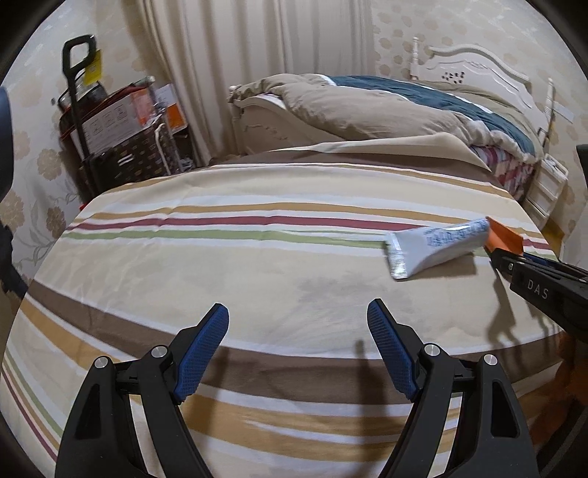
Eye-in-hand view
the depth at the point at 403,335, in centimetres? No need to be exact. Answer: 8 cm
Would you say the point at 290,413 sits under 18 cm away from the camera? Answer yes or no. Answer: yes
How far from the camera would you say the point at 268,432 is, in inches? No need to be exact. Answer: 3 in
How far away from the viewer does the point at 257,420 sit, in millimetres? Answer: 94 mm
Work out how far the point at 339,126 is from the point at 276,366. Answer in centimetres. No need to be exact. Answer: 46 cm
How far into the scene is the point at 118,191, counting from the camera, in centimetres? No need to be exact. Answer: 30 cm
